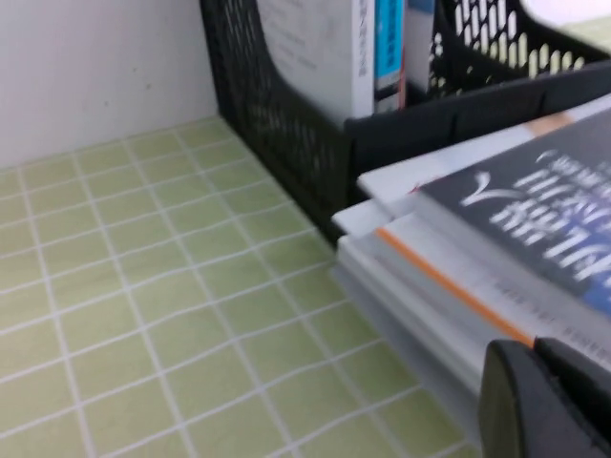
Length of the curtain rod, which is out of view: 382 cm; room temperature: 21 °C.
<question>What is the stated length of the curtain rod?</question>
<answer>382 cm</answer>
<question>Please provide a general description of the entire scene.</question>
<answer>A stack of books or magazines lies on a pale green surface marked with a grid of light lines. Behind the stack stands a black container with openings in its side, holding upright items. A plain, light-coloured surface rises in the background, and part of a dark object is visible at the lower right edge.</answer>
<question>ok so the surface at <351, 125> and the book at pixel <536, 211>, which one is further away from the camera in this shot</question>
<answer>surface at <351, 125></answer>
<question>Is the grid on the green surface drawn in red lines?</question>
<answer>No, the lines are whitish.</answer>
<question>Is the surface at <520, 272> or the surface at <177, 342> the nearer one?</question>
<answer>surface at <520, 272></answer>
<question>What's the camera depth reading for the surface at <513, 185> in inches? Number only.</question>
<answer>12.7</answer>
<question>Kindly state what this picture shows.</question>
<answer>The picture shows printed volumes stacked beside a black container of upright items on a grid-patterned surface.</answer>
